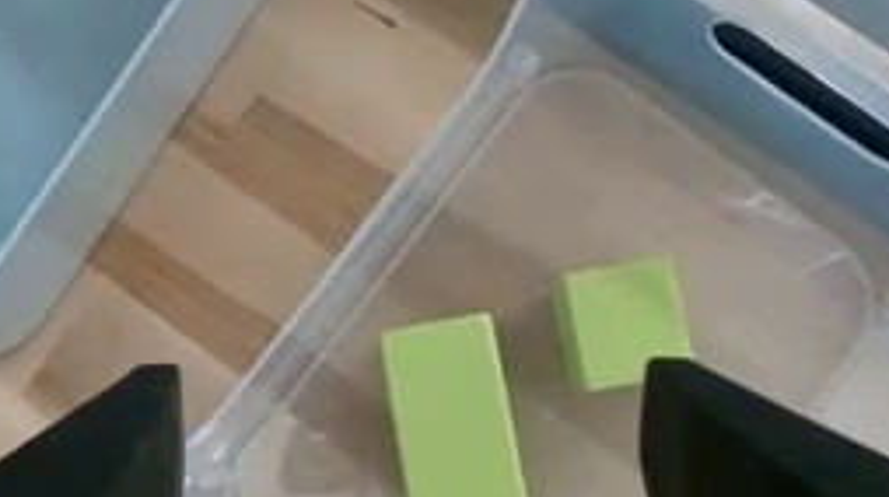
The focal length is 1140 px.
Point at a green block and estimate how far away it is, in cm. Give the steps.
Pixel: (463, 495)
Endpoints: (402, 451), (512, 430)
Span in the image = √((512 − 402)² + (451 − 430)²) = 112 px
Actual span ≈ 2.8 cm
Distance = focal length × actual span / span in the image = 1140 × 2.8 / 112 = 28.5 cm
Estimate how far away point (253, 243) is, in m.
0.335
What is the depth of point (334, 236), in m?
0.334
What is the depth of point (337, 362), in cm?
32.9
